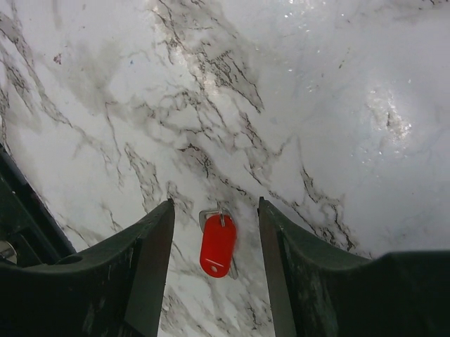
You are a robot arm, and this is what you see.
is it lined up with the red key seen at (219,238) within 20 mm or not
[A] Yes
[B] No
[B]

